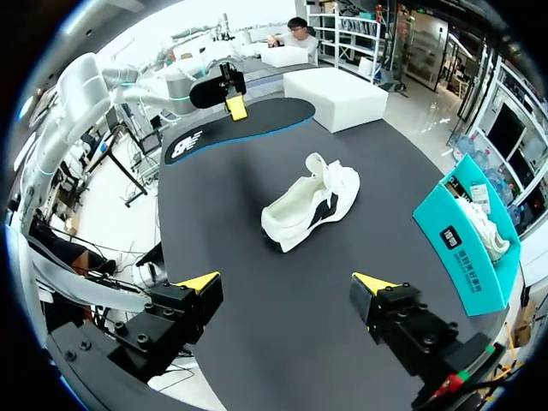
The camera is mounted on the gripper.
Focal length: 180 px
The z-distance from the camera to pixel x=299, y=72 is 660 mm.
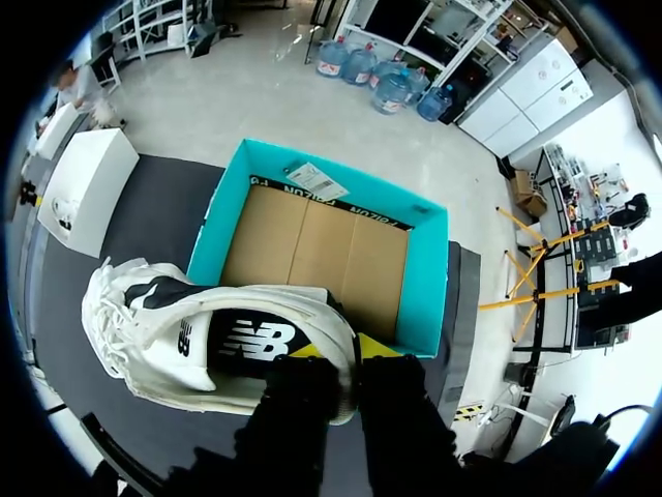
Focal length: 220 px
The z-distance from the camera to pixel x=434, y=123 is 1933 mm.
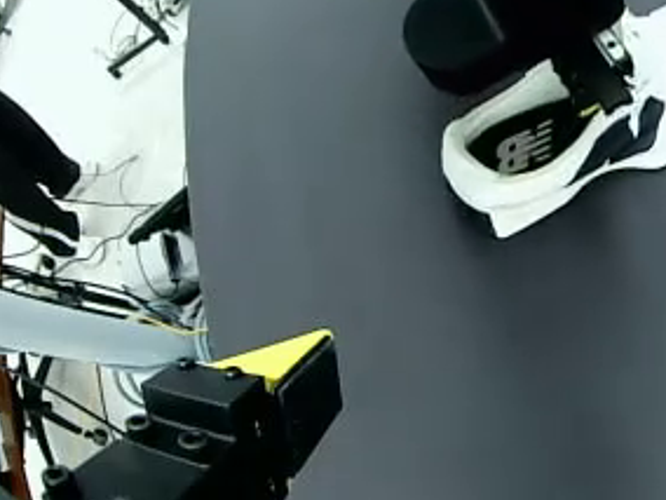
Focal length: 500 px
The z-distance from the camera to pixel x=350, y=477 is 434 mm.
